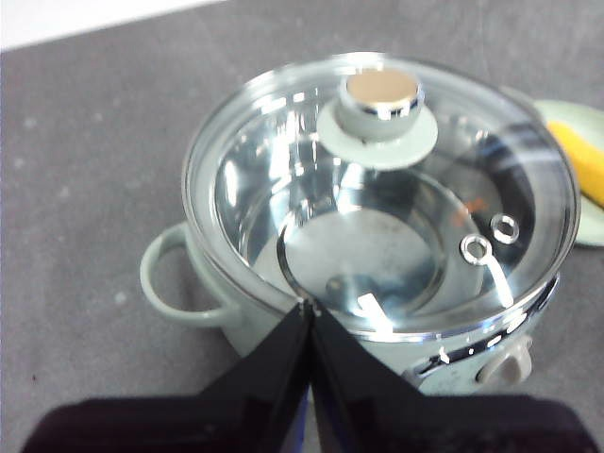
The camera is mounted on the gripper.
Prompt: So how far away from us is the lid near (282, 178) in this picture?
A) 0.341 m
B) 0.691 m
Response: A)

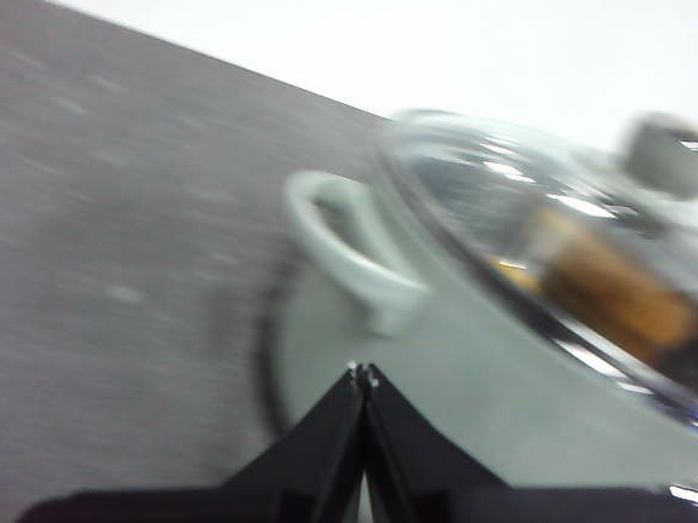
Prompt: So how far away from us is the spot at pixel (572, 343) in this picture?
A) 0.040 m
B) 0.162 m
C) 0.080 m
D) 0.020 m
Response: B)

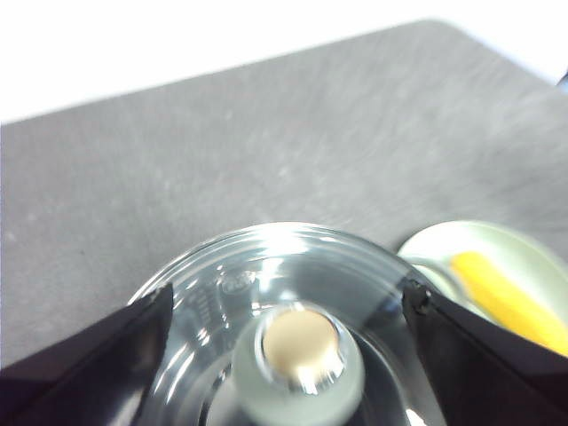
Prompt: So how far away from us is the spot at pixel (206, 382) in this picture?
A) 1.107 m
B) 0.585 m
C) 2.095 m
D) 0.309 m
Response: D)

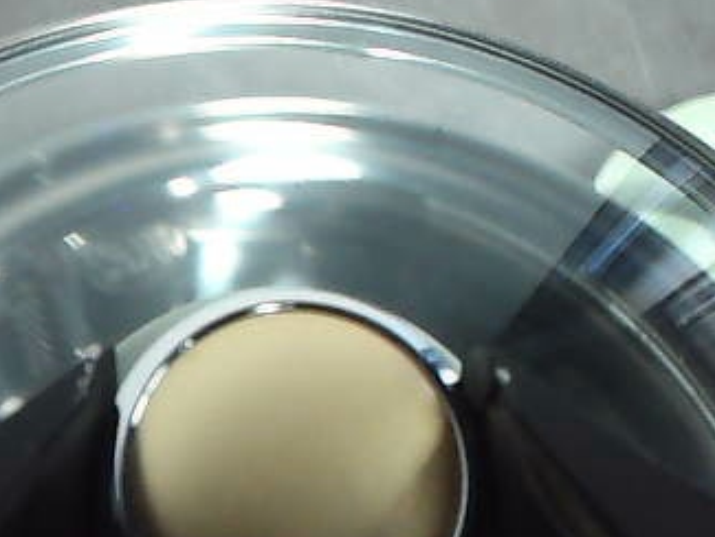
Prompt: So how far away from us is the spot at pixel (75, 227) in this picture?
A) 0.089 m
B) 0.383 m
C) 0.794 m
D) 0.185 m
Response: D)

